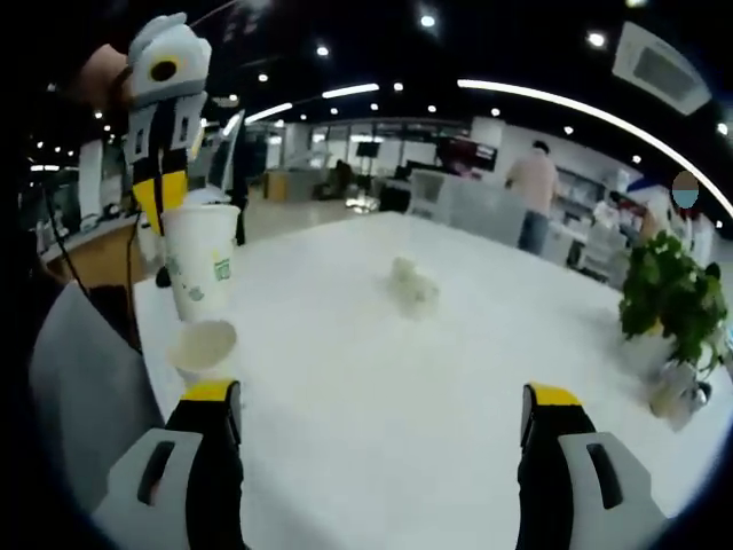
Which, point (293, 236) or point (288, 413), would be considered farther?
point (293, 236)

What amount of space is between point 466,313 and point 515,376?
174 millimetres

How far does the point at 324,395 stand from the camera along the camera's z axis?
0.256 m

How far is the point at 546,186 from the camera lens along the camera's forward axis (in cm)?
180.1

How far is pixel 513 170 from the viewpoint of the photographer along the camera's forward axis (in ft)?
6.669

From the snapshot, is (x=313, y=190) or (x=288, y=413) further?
(x=313, y=190)

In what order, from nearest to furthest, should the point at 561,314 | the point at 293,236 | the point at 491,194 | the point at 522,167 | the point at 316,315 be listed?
the point at 316,315
the point at 561,314
the point at 293,236
the point at 491,194
the point at 522,167

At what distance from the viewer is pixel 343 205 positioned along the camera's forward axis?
17.656 ft

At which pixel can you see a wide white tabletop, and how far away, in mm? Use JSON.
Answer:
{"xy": [435, 378], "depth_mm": 299}

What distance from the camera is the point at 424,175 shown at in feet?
6.772

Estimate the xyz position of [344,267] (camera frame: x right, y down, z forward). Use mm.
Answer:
(-81, -28, 580)

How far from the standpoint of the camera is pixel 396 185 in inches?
176.01

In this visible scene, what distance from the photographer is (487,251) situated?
0.854 metres

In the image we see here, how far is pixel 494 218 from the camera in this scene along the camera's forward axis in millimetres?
1031

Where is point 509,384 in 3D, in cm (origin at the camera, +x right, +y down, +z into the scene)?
(18.7, 15.0, 28.9)

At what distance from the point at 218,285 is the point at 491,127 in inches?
219.50

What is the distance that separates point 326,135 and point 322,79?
1.978 metres

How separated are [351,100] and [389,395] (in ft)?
21.461
